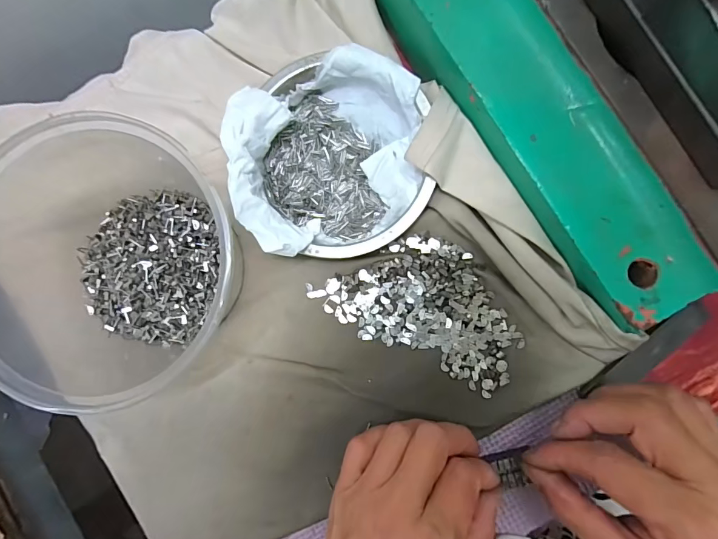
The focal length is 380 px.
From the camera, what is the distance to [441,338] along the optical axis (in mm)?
238

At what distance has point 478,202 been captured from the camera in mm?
221

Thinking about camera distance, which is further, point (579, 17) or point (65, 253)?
point (65, 253)

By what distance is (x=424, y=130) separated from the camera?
21.7cm

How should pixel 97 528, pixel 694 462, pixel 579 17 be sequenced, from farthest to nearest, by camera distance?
pixel 97 528
pixel 579 17
pixel 694 462

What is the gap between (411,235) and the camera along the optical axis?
24.3cm

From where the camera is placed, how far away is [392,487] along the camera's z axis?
0.611ft

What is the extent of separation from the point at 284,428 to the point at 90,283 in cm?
15.5

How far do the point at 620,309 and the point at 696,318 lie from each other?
9.0cm

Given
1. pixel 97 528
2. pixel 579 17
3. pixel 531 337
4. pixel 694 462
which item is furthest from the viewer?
pixel 97 528

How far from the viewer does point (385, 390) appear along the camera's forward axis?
23.8cm

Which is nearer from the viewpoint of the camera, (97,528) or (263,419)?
(263,419)

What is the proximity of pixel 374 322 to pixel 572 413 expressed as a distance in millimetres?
117

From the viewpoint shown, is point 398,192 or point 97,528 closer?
point 398,192

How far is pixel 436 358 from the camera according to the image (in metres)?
0.24

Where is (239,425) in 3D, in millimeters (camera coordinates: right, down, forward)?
(-76, 100, 244)

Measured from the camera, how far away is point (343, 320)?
0.24 m

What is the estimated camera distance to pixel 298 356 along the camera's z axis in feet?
0.79

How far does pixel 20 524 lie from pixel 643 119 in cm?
41.6

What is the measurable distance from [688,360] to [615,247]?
115 mm

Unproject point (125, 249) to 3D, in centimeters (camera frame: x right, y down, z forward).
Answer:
(-14.6, -1.3, 23.8)

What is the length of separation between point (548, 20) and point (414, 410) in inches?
8.88

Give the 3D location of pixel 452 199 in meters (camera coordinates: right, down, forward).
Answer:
(0.055, -0.042, 0.227)
